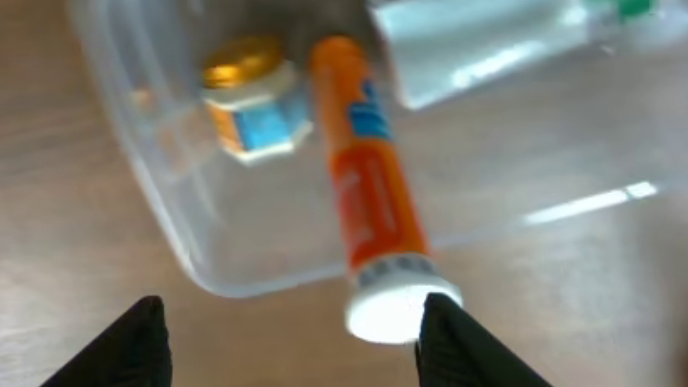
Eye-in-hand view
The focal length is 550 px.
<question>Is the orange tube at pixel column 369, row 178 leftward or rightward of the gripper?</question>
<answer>Looks like right.</answer>
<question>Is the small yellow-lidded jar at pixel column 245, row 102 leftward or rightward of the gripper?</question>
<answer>Looks like left.</answer>
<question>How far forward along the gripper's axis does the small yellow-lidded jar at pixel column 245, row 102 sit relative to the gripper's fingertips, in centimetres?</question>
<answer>Estimated 14.7 centimetres.</answer>
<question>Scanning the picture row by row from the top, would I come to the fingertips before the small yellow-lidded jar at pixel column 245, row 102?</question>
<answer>No.</answer>
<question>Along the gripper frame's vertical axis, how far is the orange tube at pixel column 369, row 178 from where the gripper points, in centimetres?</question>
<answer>The TCP, moving up or down in the gripper's own frame to center on the orange tube at pixel column 369, row 178, needs to go 2.8 centimetres down.</answer>
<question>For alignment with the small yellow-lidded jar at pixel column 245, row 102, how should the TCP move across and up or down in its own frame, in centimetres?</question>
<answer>The gripper should go 2.2 centimetres left and 2.1 centimetres down.</answer>
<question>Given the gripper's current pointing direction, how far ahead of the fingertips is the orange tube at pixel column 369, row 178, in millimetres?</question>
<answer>Around 95 millimetres forward.</answer>
